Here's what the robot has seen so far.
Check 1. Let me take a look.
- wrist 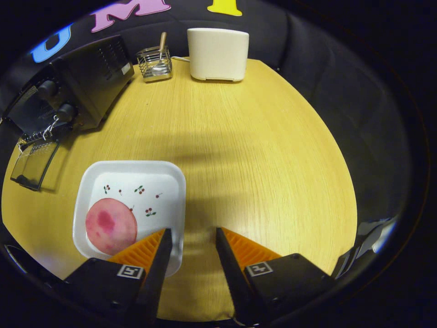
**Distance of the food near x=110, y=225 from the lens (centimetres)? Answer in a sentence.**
In camera coordinates, the food near x=110, y=225 has a depth of 13.1 centimeters.

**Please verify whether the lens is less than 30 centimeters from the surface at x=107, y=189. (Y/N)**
Y

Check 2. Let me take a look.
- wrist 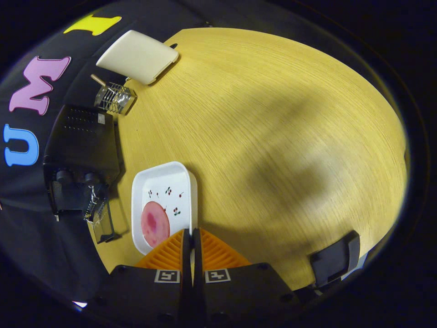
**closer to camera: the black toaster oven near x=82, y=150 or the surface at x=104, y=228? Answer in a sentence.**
In the depth comparison of the black toaster oven near x=82, y=150 and the surface at x=104, y=228, the closer one is the black toaster oven near x=82, y=150.

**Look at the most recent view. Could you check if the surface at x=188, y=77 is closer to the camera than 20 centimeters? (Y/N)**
N

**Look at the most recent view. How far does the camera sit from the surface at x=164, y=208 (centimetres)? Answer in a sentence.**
The camera sees the surface at x=164, y=208 at a depth of 19.1 centimeters.

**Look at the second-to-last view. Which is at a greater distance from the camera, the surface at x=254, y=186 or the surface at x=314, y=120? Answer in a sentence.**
Of the surface at x=254, y=186 and the surface at x=314, y=120, the one farther from the camera is the surface at x=314, y=120.

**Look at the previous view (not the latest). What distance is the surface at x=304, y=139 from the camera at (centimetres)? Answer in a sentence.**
The photo places the surface at x=304, y=139 at a depth of 22.9 centimeters.

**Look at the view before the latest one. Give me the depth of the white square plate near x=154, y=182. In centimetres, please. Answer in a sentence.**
Relative to the camera, the white square plate near x=154, y=182 sits at a depth of 16.9 centimeters.

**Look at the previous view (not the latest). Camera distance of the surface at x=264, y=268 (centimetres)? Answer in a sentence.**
From the look of it, the surface at x=264, y=268 is 6.3 centimeters from the camera.

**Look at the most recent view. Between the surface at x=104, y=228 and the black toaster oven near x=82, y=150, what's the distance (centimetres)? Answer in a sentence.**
The distance of the surface at x=104, y=228 from the black toaster oven near x=82, y=150 is about 23.8 centimeters.

